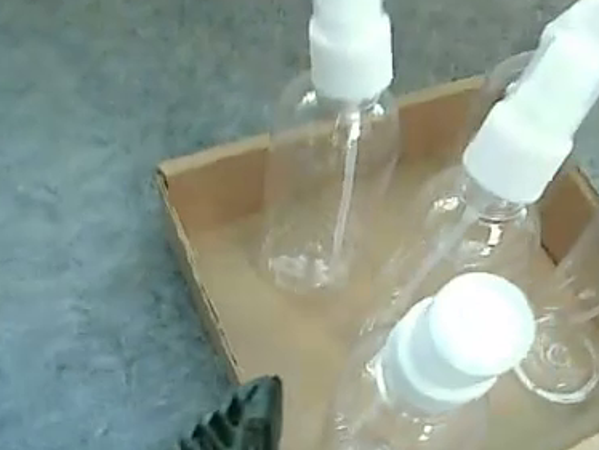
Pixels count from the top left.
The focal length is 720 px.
- What distance separates the point at x=23, y=168 from the camera?
Options: 19 cm | 31 cm | 12 cm
- 31 cm
- Camera-wise, the point at x=386, y=269 or the point at x=511, y=313, which is closer?
Options: the point at x=511, y=313 | the point at x=386, y=269
- the point at x=511, y=313
- distance camera the point at x=494, y=173
Options: 35 cm | 10 cm | 19 cm
- 19 cm
- does the point at x=593, y=5 exceed 8.8 cm in distance from the camera
Options: Yes | No
- Yes
- Determine the distance from the point at x=511, y=313 to the point at x=386, y=269.
Options: 35 cm | 8 cm | 72 cm | 17 cm
- 17 cm
- If you stretched a string from the point at x=593, y=5 straight to the point at x=23, y=168, how long would it be?
Options: 13 cm | 22 cm | 4 cm | 7 cm
- 22 cm
- What is the distance between the camera and the point at x=47, y=356?
Options: 52 cm | 26 cm
- 26 cm
- I want to know how far the point at x=47, y=413 is from the point at x=47, y=356.
Options: 2 cm | 1 cm
- 2 cm
